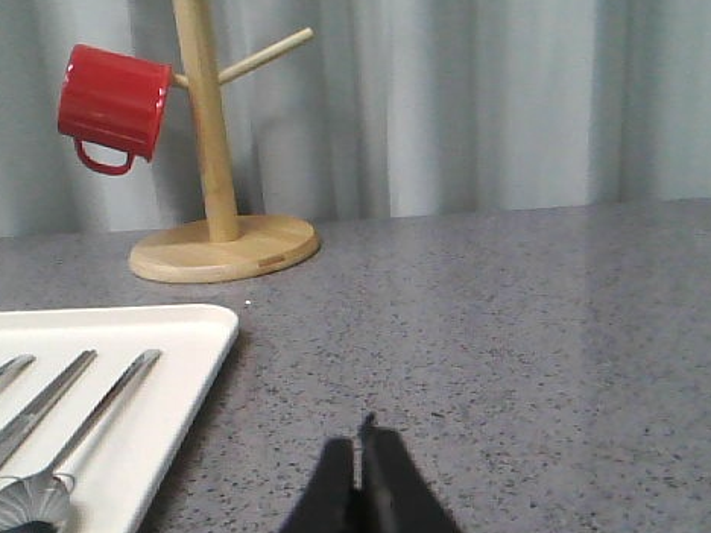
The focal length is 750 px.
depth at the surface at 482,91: 0.646 m
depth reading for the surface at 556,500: 0.277 m
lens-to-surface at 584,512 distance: 0.269 m
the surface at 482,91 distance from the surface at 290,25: 0.171 m
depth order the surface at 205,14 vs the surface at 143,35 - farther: the surface at 143,35
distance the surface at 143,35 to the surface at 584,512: 0.528 m
